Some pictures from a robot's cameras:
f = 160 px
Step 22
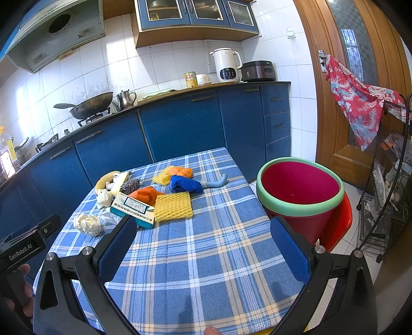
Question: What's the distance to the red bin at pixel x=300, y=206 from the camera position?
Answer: 27.0 centimetres.

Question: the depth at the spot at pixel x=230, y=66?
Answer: 95.3 centimetres.

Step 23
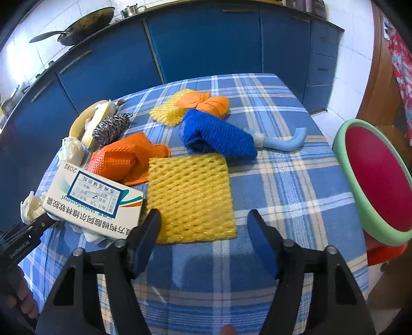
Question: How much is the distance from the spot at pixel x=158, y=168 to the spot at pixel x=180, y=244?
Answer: 7.2 centimetres.

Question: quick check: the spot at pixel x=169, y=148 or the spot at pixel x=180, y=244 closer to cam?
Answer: The spot at pixel x=180, y=244.

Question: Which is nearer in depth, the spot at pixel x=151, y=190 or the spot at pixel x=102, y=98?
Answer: The spot at pixel x=151, y=190.

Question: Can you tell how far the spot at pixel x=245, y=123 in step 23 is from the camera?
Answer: 19.5 centimetres.

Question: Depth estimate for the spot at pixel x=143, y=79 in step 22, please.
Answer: 106.1 centimetres.

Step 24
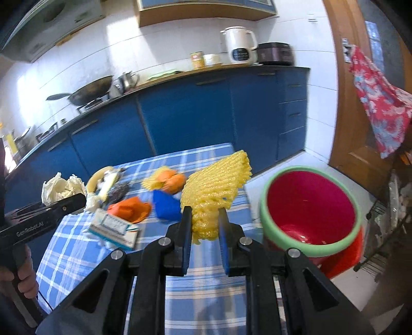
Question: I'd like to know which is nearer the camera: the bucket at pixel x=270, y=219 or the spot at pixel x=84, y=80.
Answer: The bucket at pixel x=270, y=219.

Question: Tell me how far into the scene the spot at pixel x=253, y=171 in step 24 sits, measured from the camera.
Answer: 113.3 centimetres.

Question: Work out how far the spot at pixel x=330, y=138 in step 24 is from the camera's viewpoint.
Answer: 96.9 centimetres.

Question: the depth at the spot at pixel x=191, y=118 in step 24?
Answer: 76.3 centimetres.

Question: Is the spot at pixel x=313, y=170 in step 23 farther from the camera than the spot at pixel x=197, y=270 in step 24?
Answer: No.

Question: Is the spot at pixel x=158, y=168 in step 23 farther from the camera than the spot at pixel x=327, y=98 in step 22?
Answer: No.

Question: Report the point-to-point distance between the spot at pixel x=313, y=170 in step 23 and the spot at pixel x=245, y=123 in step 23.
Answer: 10.4 centimetres.

